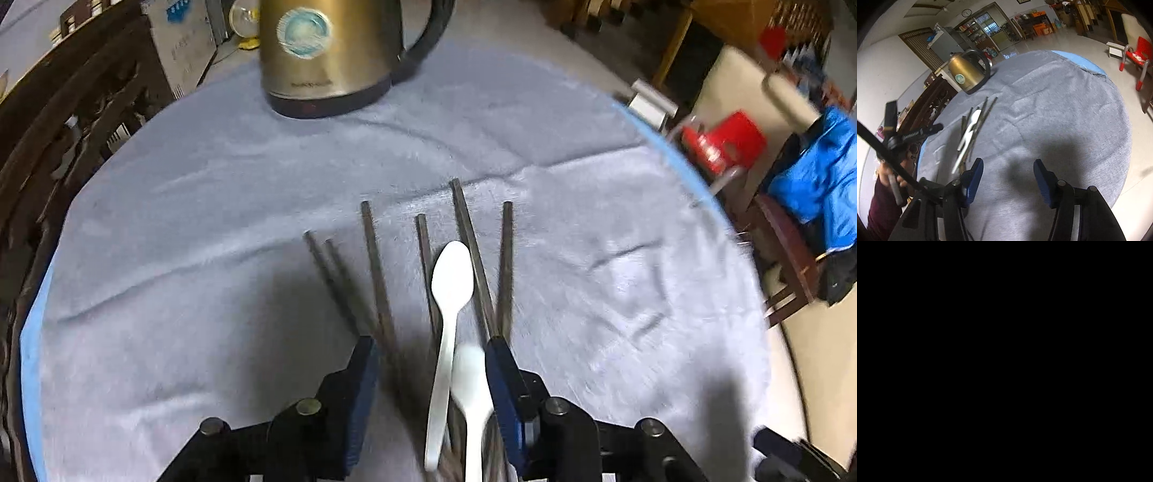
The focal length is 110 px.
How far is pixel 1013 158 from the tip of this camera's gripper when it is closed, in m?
0.081

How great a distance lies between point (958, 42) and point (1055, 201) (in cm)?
323.1

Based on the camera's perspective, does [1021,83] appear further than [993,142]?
Yes

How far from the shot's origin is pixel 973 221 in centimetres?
16.7

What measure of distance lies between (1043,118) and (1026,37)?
4.419 meters

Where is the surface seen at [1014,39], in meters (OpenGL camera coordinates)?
(0.323, 3.749, -3.529)

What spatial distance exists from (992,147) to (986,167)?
47mm

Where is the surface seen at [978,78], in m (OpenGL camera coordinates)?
(-0.130, 0.242, -0.475)

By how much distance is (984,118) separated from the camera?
331 millimetres

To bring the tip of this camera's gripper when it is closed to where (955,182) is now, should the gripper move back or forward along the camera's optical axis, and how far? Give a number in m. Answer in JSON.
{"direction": "back", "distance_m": 0.049}

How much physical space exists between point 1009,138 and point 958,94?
22.25 inches

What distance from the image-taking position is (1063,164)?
0.155 m

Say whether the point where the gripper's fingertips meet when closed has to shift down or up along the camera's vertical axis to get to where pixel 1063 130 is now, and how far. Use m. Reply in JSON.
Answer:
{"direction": "up", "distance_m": 0.038}

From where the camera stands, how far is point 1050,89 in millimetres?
253

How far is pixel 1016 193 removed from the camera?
0.167m

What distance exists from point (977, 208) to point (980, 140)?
0.167 metres

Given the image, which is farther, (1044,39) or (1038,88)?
(1044,39)

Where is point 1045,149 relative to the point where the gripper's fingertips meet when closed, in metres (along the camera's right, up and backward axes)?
(0.065, 0.004, -0.055)

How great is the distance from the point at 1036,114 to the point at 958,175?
242 mm

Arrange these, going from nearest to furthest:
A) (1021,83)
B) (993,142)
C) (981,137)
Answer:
(993,142) → (981,137) → (1021,83)

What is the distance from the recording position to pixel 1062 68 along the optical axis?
27.4cm

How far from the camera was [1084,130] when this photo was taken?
0.161m

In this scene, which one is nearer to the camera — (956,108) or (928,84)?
(956,108)

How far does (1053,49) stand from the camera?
1.649 metres

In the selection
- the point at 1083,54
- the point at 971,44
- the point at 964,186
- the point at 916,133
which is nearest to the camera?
the point at 964,186

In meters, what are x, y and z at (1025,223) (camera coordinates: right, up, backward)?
(0.029, -0.141, -0.129)

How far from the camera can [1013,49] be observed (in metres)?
2.890
